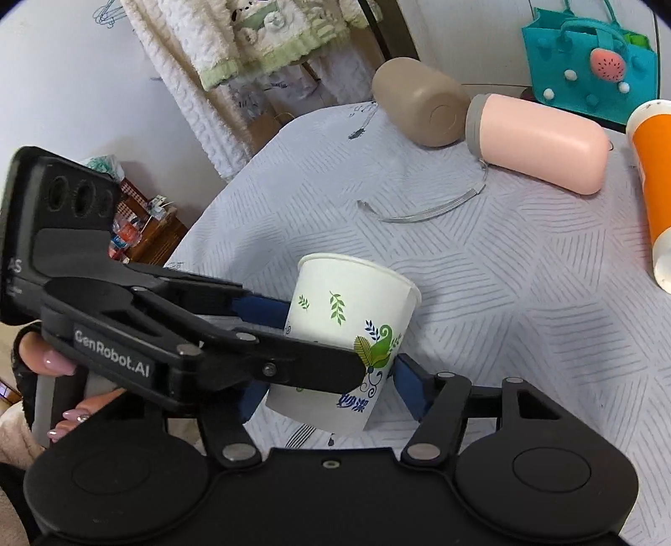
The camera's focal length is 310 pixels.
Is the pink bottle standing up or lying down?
The pink bottle is lying on its side.
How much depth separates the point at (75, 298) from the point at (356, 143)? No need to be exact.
0.24 m.
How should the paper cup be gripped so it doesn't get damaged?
Gently, without crushing its sides
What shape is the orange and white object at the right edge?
Roughly cylindrical
